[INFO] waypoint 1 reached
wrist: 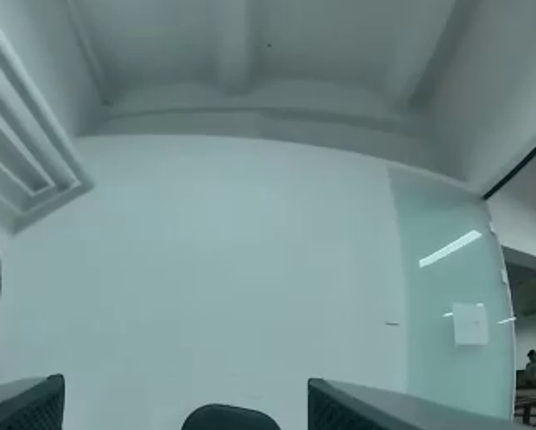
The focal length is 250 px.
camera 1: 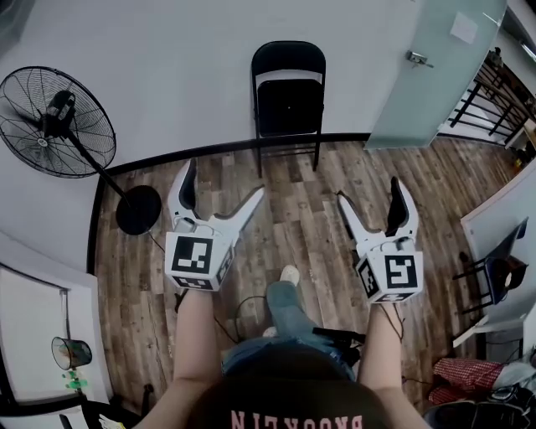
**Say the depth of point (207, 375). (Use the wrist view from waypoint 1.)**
37.4 inches.

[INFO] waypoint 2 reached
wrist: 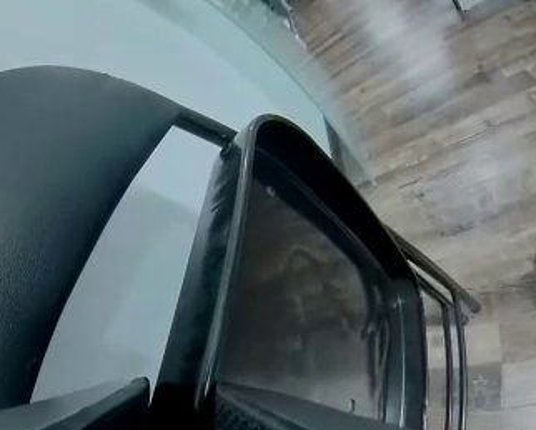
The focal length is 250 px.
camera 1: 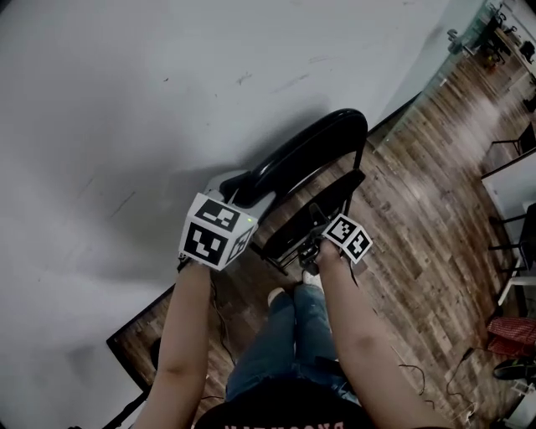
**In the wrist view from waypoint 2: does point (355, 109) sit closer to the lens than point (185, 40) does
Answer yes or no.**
No.

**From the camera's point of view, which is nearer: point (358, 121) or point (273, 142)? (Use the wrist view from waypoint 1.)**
Closer: point (273, 142)

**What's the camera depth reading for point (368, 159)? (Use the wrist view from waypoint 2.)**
Close to 44.4 inches.

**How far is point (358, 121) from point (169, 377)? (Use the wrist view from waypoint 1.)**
~91.4 inches

